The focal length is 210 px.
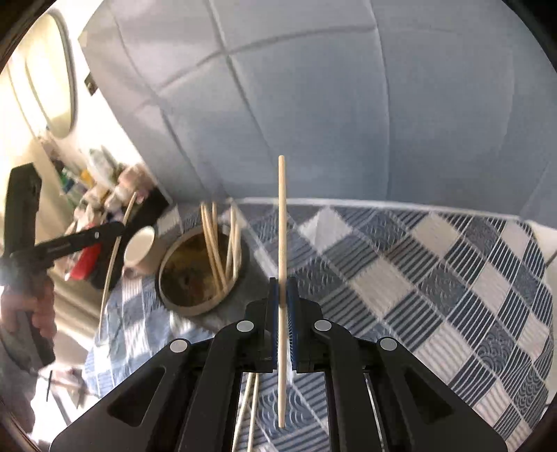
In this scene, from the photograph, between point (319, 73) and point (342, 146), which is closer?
point (319, 73)

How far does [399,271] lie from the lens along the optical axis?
291 mm

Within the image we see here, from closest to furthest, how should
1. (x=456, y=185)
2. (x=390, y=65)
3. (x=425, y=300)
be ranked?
1. (x=390, y=65)
2. (x=425, y=300)
3. (x=456, y=185)

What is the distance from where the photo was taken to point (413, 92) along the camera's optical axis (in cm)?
19.3

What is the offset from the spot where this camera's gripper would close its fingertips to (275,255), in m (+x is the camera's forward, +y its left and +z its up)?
(0.248, 0.006, -0.006)

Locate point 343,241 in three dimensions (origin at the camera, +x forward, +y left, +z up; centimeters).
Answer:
(35.6, -11.3, -1.7)

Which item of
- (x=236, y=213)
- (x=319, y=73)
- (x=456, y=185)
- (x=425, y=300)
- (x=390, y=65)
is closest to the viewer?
(x=390, y=65)

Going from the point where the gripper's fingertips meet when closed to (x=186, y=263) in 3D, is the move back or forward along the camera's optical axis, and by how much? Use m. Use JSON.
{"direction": "forward", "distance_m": 0.102}

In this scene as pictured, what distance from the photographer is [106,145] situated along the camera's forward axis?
473 millimetres

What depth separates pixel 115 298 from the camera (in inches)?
16.23

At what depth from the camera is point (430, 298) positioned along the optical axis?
24.7 centimetres

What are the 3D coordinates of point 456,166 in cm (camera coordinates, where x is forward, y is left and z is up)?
(24.2, -28.8, 10.5)

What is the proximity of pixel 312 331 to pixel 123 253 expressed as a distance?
582mm

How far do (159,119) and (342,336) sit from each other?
0.48 m

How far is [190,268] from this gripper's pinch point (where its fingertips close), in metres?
0.15

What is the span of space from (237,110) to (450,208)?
16.76 inches

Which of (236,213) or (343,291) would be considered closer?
(343,291)

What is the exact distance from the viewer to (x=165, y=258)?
0.21m

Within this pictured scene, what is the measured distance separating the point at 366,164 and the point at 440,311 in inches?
10.19

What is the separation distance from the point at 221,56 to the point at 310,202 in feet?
1.05

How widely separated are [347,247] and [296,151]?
0.599 ft

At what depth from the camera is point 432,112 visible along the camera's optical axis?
0.20m

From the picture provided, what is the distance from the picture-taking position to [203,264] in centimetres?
24.5

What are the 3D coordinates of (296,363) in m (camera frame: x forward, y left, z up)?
(0.065, -0.007, -0.047)

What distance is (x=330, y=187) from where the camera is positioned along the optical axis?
0.39m

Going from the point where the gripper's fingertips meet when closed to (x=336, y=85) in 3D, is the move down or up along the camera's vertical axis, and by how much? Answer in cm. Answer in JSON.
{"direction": "up", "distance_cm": 23.0}

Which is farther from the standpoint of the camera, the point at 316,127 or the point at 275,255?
the point at 275,255
